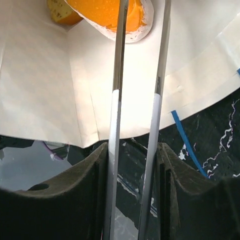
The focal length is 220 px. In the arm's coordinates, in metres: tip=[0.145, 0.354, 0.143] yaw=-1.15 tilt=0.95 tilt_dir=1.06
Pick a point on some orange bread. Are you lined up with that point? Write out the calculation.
Orange bread: pixel (103, 10)
Spot straight below the gripper: (207, 123)
Error right in the picture ~ -0.099 m
Error up in the picture ~ 0.124 m
Picture right, in the arm's axes = (cos(yaw), sin(yaw)) = (cos(-1.15), sin(-1.15)) = (0.408, -0.913)
Picture up, in the arm's axes = (-sin(yaw), cos(yaw)) = (0.913, 0.408)
Move = error right * picture right + error up * picture up = -0.099 * (0.408, -0.913) + 0.124 * (0.913, 0.408) = (0.073, 0.141) m
New position = tip + move = (0.145, 0.354) + (0.073, 0.141) = (0.218, 0.495) m
Distance to move = sqrt(0.073**2 + 0.141**2) = 0.159 m
Lined up (within 0.02 m)? 0.159 >= 0.02, so no
